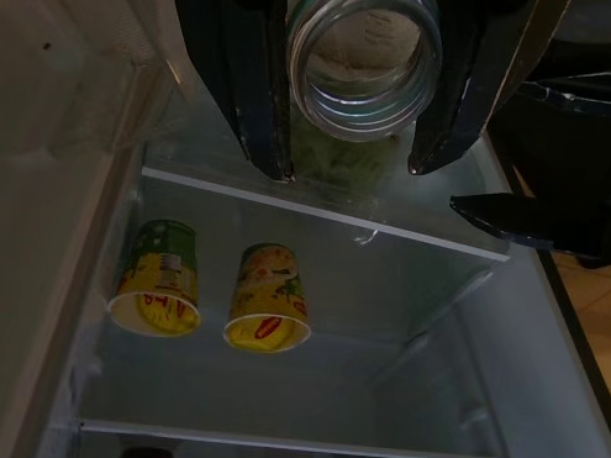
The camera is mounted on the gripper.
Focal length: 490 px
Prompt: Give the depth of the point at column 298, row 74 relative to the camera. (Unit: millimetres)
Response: 94 mm.

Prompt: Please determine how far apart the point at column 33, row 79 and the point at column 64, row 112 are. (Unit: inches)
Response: 1.2 in.

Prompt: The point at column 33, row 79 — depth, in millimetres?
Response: 315 mm.

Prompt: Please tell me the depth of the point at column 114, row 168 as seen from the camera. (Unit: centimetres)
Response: 32.4 cm.

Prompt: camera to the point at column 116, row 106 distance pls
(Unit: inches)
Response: 12.7 in.

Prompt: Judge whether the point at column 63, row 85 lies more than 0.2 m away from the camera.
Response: Yes.

